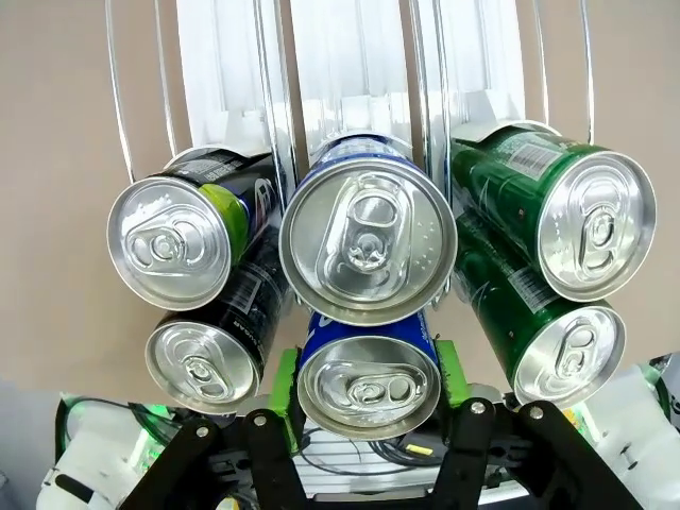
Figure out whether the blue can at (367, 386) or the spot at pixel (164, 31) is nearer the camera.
the blue can at (367, 386)
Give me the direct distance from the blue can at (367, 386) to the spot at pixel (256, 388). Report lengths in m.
0.06 m
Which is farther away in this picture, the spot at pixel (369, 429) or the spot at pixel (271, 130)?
the spot at pixel (271, 130)
